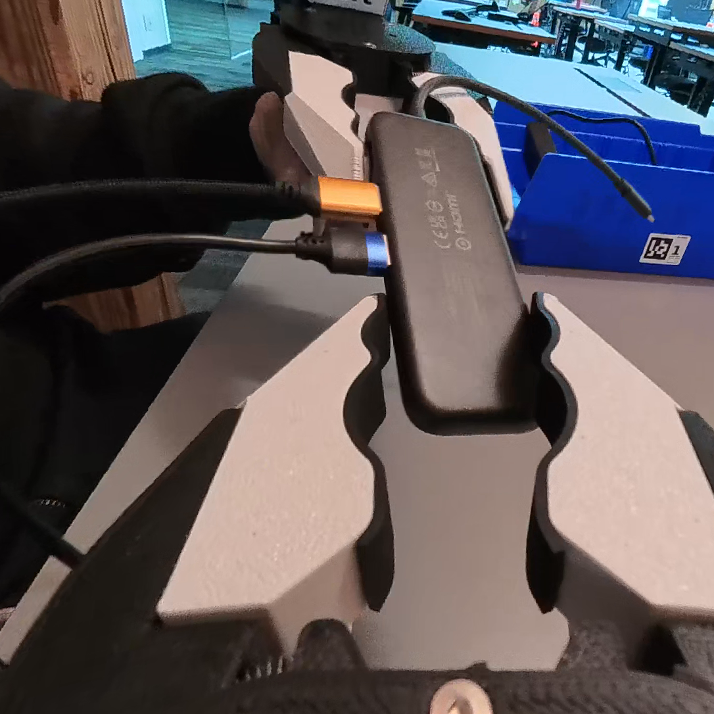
- the blue collar @ column 373, row 254 z-depth: 15 centimetres.
- camera-to-hub @ column 444, row 281 distance: 14 centimetres.
- camera depth of the blue bin @ column 684, row 219: 41 centimetres.
- camera depth of the surface at column 354, row 388: 10 centimetres.
- viewer distance to the surface at column 143, row 574: 7 centimetres.
- the orange collar @ column 349, row 195 range from camera: 16 centimetres.
- sensor-to-surface at column 500, row 57 distance: 154 centimetres.
